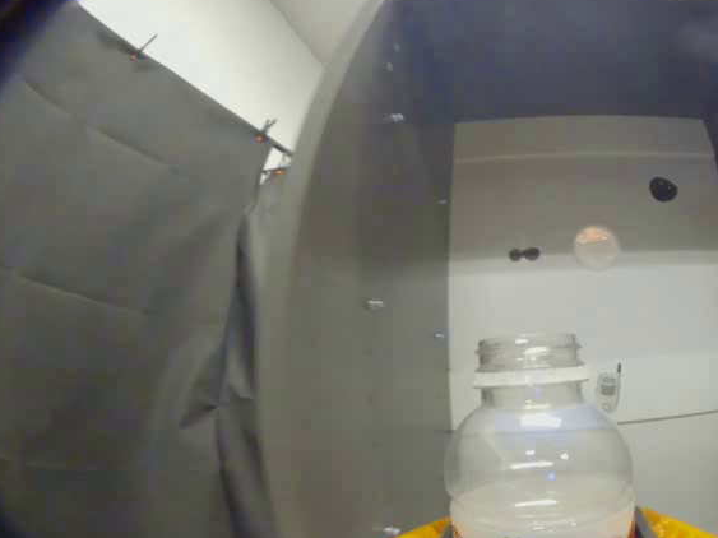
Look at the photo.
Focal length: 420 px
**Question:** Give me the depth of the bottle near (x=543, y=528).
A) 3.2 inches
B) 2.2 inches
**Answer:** A)

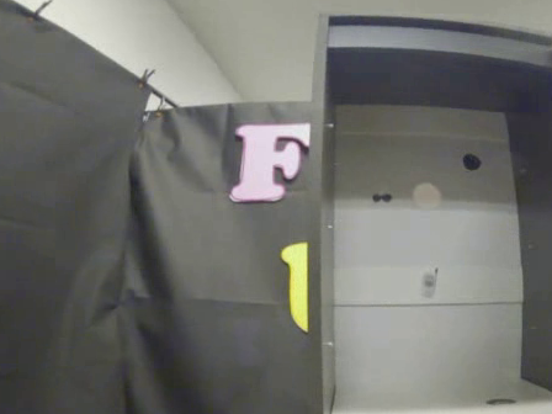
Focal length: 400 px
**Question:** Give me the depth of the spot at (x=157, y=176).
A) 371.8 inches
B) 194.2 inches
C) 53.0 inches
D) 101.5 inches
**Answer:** C)

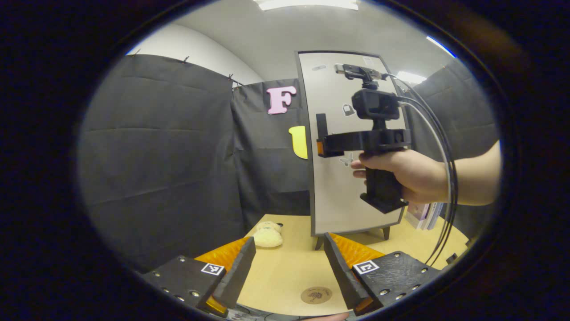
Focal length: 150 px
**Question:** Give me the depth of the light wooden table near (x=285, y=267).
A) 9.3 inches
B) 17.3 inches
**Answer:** B)

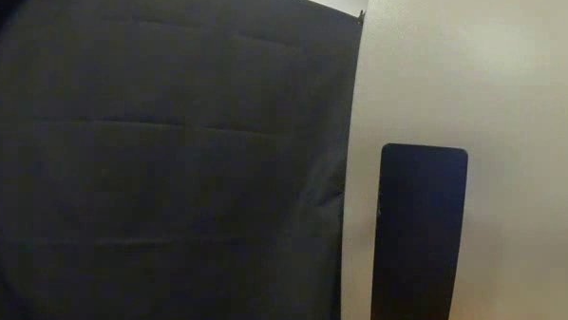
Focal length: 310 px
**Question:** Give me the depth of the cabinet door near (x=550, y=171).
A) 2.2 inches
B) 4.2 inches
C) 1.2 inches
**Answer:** B)

